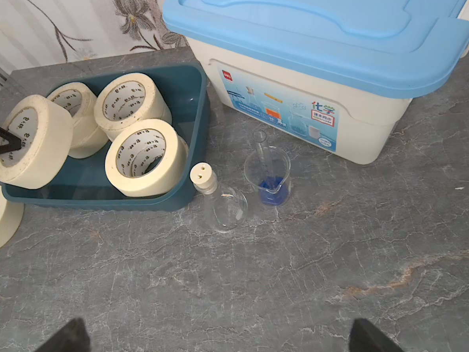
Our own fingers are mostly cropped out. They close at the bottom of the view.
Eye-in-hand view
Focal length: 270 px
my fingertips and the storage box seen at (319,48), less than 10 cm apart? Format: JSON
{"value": false}
